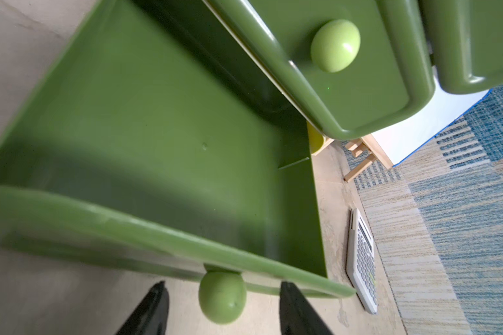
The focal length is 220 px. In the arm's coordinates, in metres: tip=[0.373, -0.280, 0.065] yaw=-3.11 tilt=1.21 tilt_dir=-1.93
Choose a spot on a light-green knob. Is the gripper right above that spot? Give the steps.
Light-green knob: at (221, 298)
Where the gripper would land: (227, 293)
Offset right in the picture ≈ -0.001 m
Offset up in the picture ≈ -0.002 m
Picture right, in the arm's axes = (cos(yaw), sin(yaw)) = (cos(-3.11), sin(-3.11)) = (-1.000, -0.032)
Picture up, in the arm's axes = (-sin(yaw), cos(yaw)) = (0.032, -1.000)
Move = offset right × picture right + offset up × picture up = -0.001 × (-1.000, -0.032) + (-0.002) × (0.032, -1.000) = (0.001, 0.002) m
New position = tip + move = (0.373, -0.280) + (0.001, 0.002) = (0.374, -0.278) m
Distance to move = √(0.001² + 0.002²) = 0.002 m
Lined up (within 0.02 m)? 0.002 < 0.02, so yes
